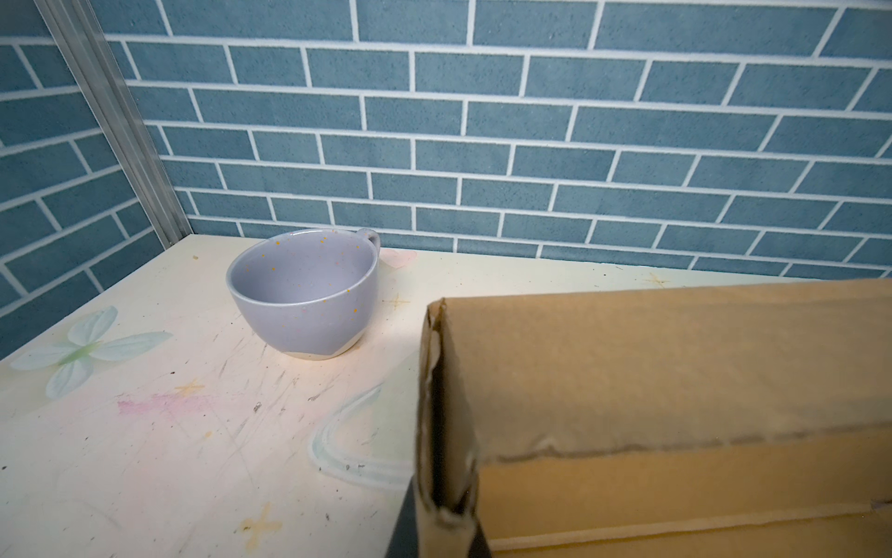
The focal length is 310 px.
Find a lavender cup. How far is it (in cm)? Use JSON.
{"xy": [302, 282], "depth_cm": 32.8}
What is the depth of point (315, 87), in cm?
37.9
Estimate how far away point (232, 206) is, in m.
0.482
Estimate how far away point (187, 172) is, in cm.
45.6
